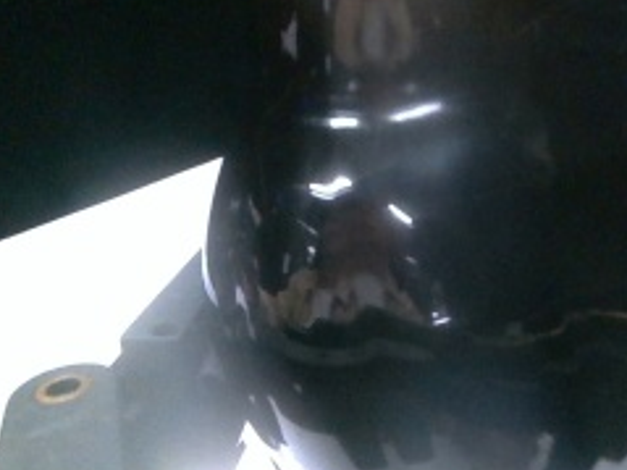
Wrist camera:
- depth order the spot at (121, 224) vs the spot at (40, 353) - farther: the spot at (121, 224)
- distance camera to the spot at (347, 132): 5.6 cm
- camera range to the spot at (205, 319): 7.7 cm
- farther from lens, the spot at (32, 261) or the spot at (607, 305): the spot at (32, 261)
